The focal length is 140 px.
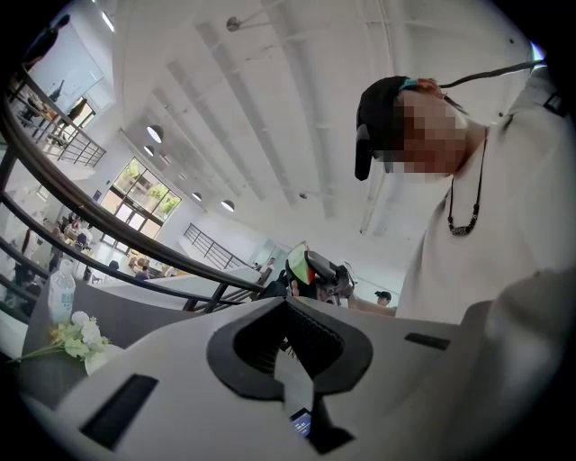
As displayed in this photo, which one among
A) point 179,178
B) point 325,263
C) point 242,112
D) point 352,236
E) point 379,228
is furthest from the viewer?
point 179,178

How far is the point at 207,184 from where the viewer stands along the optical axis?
570.9 centimetres

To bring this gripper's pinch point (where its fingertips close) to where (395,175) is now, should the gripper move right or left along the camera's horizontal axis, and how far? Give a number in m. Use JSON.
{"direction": "right", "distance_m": 1.870}

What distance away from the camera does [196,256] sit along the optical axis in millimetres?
5502

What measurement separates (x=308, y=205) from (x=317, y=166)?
1.877 meters

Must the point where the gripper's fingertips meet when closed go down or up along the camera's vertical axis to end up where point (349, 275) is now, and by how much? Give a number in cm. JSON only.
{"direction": "down", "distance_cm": 5.1}

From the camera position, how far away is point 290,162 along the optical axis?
3255 millimetres

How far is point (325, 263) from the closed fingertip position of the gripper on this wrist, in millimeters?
174

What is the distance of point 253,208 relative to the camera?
5.885 metres

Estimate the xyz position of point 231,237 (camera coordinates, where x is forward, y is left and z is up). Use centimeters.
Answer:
(559.3, 231.7, -28.6)

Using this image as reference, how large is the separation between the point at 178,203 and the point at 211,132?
4709 millimetres

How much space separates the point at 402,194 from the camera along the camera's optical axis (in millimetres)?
2084

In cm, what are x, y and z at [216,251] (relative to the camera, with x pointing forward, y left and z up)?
(540.5, 295.5, -89.7)

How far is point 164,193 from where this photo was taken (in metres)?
5.323

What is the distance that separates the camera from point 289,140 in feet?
8.734

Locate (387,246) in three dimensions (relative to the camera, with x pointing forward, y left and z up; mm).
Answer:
(3385, -2894, -450)

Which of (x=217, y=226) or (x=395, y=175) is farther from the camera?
(x=217, y=226)

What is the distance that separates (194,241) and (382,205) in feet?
24.446

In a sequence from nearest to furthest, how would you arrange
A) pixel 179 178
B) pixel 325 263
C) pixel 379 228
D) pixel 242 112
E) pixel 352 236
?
pixel 325 263 < pixel 242 112 < pixel 379 228 < pixel 352 236 < pixel 179 178

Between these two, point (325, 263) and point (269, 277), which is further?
point (269, 277)

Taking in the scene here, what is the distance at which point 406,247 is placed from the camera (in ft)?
9.817

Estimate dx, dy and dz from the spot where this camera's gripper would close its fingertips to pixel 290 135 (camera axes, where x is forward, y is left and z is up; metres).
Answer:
(2.441, -0.077, 2.064)

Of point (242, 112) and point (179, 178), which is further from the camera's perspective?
point (179, 178)

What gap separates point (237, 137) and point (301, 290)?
4.169 metres

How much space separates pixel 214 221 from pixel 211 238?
0.908 meters

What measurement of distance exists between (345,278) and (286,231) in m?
4.573

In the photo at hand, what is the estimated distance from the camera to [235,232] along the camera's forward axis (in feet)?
18.647
